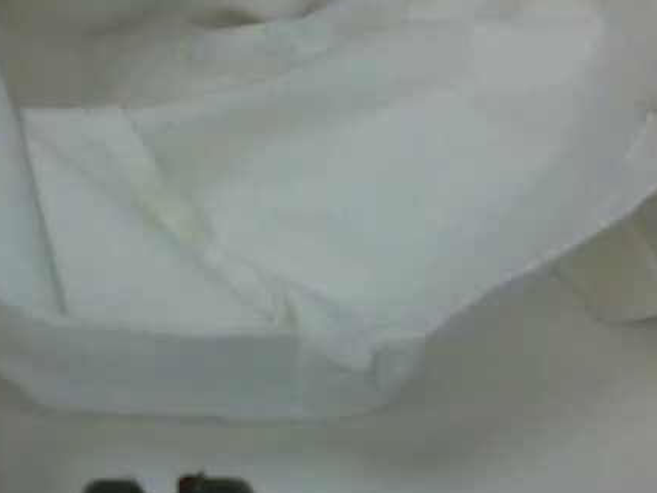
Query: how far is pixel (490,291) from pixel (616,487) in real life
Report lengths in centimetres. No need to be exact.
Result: 6 cm
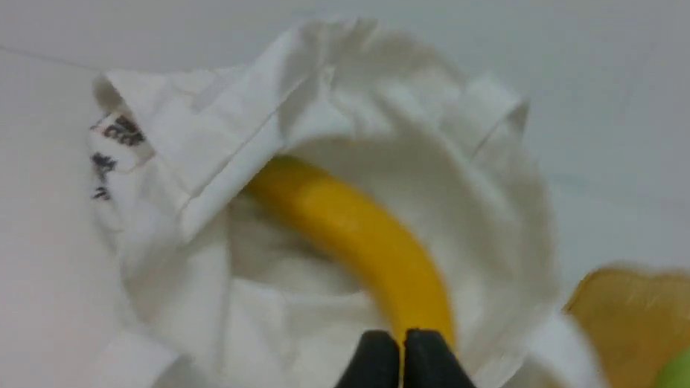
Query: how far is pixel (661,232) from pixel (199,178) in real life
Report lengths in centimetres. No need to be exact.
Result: 48 cm
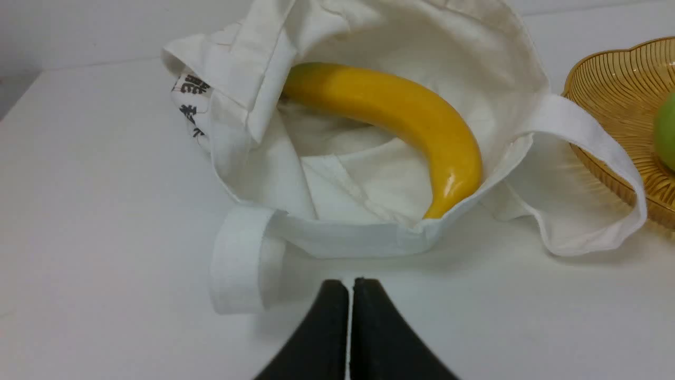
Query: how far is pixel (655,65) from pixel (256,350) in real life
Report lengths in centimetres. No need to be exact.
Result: 39 cm
